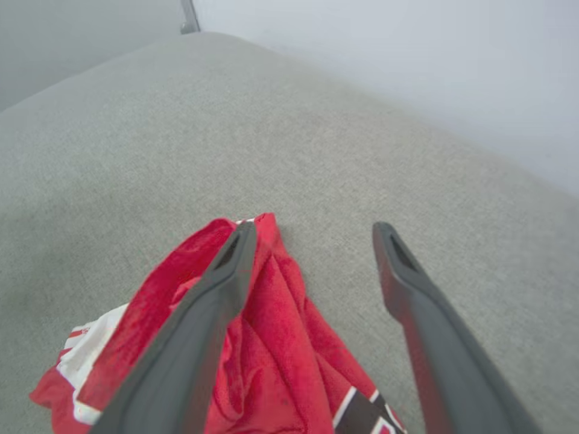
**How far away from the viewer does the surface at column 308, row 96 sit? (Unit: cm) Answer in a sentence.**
In this image, the depth of the surface at column 308, row 96 is roughly 39.2 cm.

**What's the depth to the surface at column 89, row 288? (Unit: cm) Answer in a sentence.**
In this image, the depth of the surface at column 89, row 288 is roughly 24.8 cm.

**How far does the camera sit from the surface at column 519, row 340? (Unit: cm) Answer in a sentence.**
The surface at column 519, row 340 has a depth from the camera of 18.3 cm.

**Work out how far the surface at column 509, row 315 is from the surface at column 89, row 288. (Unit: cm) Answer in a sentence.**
The segment joining the surface at column 509, row 315 and the surface at column 89, row 288 has a length of 32.3 cm.

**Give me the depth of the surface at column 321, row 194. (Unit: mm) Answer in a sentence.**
The surface at column 321, row 194 has a depth from the camera of 274 mm.

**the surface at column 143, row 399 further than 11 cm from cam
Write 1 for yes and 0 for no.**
0

